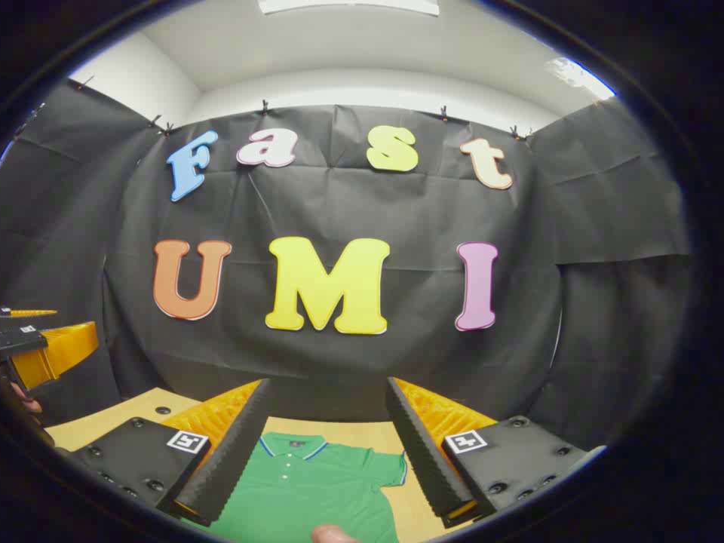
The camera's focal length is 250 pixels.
(1) Which is more close to camera, point (x=182, y=136) or point (x=135, y=273)?
Solution: Point (x=135, y=273).
(2) in the picture how much farther away point (x=418, y=125) is than point (x=348, y=371)
Solution: 207 millimetres.
(3) Determine whether point (x=282, y=227) is positioned at a distance of less than 600 millimetres from the camera. Answer yes or no.
Solution: No.
(4) What's the depth to point (x=498, y=246)?
Solution: 749 millimetres.
(5) How far is point (x=142, y=345) from me, looking through this camera?
Solution: 569 millimetres.
(6) Based on this photo, what's the distance between point (x=348, y=371) and point (x=142, y=345)?
Solution: 761 millimetres.
